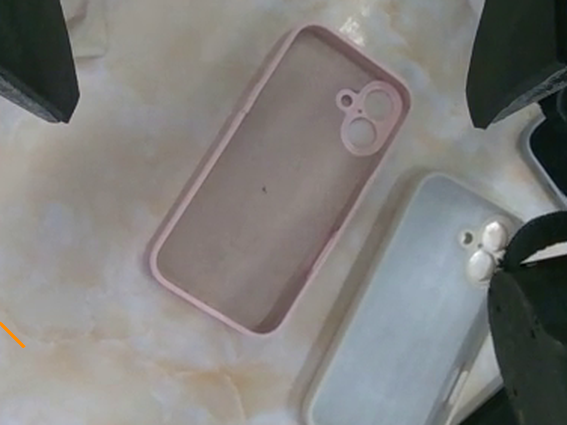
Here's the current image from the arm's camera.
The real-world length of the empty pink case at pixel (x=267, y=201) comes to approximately 6 in.
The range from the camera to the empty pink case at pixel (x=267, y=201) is 13 in.
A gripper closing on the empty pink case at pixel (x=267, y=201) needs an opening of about 3 in.
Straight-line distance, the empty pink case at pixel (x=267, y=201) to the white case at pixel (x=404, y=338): 4 in.
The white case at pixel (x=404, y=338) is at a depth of 14 in.
